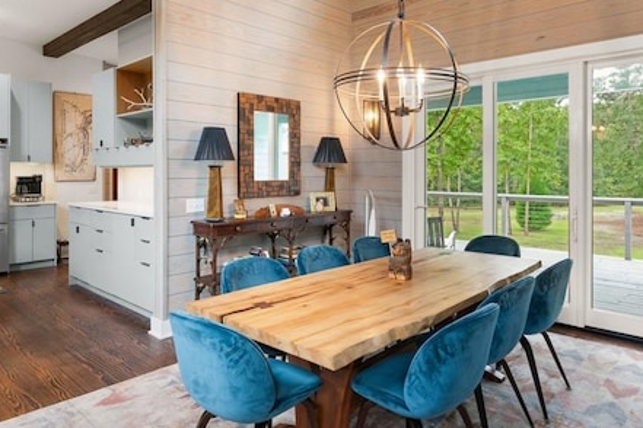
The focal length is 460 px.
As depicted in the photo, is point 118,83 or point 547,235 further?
point 118,83

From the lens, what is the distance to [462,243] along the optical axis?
4.62m

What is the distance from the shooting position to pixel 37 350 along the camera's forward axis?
12.5ft

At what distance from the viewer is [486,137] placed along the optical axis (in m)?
4.25

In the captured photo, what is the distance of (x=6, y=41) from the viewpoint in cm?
719

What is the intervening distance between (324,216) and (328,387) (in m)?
2.77

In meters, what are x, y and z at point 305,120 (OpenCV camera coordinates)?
(-0.15, -1.01, 4.96)

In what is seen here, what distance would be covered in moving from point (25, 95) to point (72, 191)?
1.54m

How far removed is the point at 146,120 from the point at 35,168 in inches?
128

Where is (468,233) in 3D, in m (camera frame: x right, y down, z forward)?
(1.50, 0.20, 4.52)

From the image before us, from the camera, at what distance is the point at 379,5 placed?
197 inches

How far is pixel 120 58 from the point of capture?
5424 mm

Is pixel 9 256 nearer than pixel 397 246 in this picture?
No

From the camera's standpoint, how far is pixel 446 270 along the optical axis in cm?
279

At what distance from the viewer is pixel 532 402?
2.63 m

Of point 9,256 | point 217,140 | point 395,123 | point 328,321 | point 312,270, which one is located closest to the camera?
point 328,321

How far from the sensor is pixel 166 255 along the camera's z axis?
398cm

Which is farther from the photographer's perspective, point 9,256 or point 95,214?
point 9,256

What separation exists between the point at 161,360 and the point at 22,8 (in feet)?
16.1

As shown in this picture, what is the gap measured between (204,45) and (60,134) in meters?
4.58

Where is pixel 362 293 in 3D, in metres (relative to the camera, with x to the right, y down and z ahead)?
(0.21, 0.40, 2.32)

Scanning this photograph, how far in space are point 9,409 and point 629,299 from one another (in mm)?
4325

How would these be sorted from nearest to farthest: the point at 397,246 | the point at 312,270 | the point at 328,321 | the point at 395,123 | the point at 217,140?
the point at 328,321 < the point at 397,246 < the point at 312,270 < the point at 217,140 < the point at 395,123
